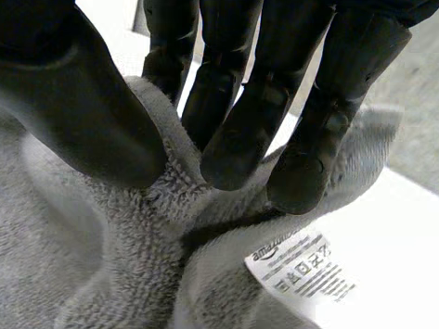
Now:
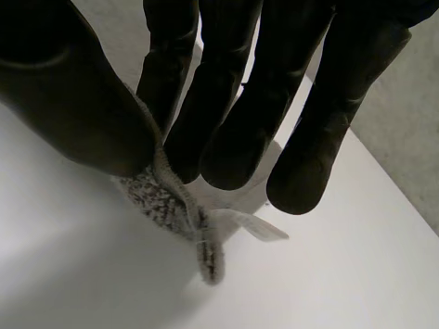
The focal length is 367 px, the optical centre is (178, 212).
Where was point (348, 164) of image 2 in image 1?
out of view
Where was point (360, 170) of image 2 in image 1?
out of view
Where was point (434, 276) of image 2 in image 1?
out of view
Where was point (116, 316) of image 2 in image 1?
out of view
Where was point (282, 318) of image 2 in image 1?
out of view
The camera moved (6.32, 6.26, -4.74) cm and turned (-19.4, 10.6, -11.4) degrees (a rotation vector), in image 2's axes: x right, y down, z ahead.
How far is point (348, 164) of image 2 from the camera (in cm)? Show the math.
Match in image 1: out of view, so can't triangulate
Estimated depth ~ 58.5 cm
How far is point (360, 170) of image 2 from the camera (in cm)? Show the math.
Match in image 1: out of view, so can't triangulate
Estimated depth ~ 59.9 cm
